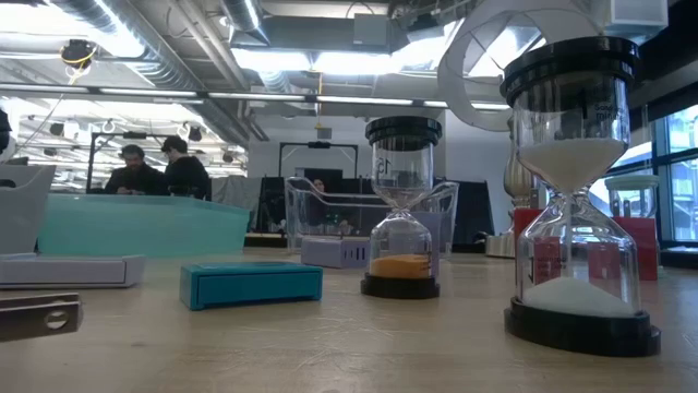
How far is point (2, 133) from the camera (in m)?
0.407
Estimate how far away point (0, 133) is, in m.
0.405
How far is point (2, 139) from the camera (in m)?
0.407
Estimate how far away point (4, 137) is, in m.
0.411
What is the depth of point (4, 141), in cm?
41.0
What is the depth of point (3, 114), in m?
0.408
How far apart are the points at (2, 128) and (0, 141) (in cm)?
1.6
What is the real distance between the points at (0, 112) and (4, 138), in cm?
2.8
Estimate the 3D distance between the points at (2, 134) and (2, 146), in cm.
1.4
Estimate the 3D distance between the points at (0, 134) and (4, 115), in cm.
2.4
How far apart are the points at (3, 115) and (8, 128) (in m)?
0.016
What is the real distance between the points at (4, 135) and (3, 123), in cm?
1.5
